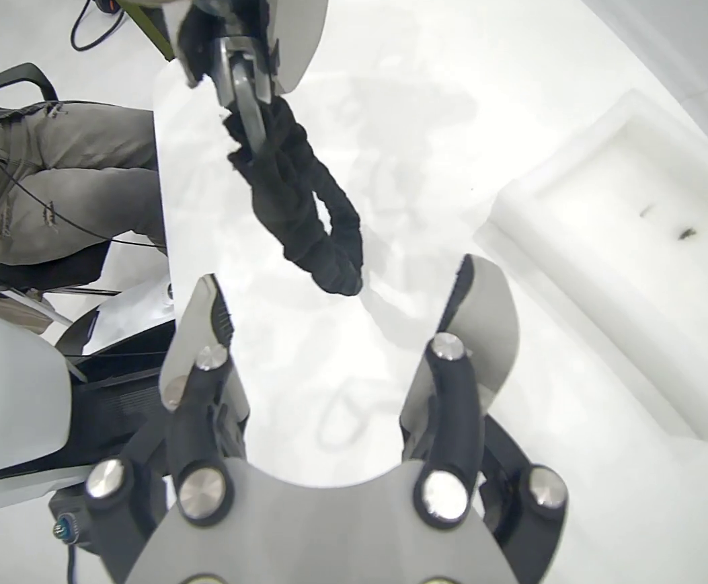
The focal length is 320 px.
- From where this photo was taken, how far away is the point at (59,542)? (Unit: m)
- 1.026 m
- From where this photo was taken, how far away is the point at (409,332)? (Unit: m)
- 0.319 m
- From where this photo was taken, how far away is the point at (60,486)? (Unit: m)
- 0.466 m
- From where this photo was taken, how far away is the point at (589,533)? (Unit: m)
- 0.252 m
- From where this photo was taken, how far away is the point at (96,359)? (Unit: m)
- 0.720 m
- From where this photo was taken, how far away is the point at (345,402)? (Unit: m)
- 0.317 m
